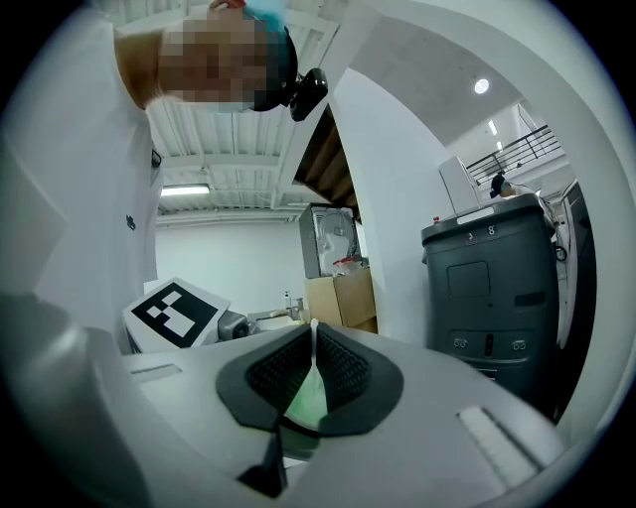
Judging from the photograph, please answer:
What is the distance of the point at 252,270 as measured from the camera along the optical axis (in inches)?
120.11

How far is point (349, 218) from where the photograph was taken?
5.743 ft

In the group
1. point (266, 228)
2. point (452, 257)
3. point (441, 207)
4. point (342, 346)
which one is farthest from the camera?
point (266, 228)

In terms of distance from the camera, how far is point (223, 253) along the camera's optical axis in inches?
114.38

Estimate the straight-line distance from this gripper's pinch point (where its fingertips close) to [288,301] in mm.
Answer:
1496

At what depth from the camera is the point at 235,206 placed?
116.84 inches

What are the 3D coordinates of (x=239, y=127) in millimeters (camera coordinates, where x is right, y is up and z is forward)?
(-868, 1399, 1282)

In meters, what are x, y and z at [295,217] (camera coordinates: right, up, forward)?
(-0.503, 0.787, 3.363)

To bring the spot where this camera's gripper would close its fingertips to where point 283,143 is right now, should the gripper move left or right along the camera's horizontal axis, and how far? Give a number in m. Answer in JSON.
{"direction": "left", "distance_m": 0.373}

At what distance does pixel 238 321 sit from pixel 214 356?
6.1 centimetres

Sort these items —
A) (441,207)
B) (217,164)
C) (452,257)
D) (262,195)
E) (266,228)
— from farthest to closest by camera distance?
(266,228) > (262,195) > (217,164) > (441,207) > (452,257)

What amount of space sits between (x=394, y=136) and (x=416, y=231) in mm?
921

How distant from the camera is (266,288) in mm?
3062

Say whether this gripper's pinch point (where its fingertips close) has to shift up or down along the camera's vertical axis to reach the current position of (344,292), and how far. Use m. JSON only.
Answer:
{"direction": "down", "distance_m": 0.145}

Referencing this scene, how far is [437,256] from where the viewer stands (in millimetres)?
518

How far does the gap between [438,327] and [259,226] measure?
11.349 feet

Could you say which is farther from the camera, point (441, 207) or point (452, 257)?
point (441, 207)

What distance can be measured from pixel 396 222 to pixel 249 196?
2794mm

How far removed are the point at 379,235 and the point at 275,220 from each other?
3014 millimetres

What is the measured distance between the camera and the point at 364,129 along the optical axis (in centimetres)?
89.0

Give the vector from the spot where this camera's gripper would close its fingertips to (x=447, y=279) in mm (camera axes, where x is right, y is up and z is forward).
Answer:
(516, -54, 369)

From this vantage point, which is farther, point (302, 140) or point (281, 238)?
point (281, 238)

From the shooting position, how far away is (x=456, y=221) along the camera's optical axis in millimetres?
400

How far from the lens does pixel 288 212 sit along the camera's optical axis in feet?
10.069

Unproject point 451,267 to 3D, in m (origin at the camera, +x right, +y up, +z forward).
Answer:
(0.511, -0.058, 0.460)

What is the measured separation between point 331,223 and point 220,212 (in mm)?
2458

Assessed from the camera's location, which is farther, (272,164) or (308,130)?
(272,164)
